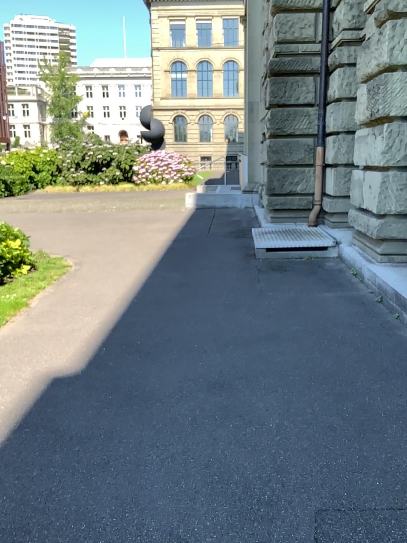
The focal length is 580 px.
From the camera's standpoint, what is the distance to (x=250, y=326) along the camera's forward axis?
4737 millimetres

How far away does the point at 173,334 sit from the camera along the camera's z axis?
15.2 feet

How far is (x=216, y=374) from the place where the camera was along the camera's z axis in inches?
151

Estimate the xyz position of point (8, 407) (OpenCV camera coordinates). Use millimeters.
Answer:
(-1140, 795, 3423)

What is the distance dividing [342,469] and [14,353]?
263 centimetres

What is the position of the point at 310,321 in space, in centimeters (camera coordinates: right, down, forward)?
(89, 42, 480)

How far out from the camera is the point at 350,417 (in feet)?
10.4

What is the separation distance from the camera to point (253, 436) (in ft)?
9.88

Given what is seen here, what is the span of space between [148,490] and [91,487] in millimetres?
257

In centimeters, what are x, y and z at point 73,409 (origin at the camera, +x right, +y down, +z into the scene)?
(-76, 81, 339)

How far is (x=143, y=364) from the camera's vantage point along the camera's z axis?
13.3 ft

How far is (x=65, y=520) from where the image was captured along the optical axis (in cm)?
239

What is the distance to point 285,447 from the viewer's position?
9.49 feet

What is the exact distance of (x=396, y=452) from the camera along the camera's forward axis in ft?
9.18
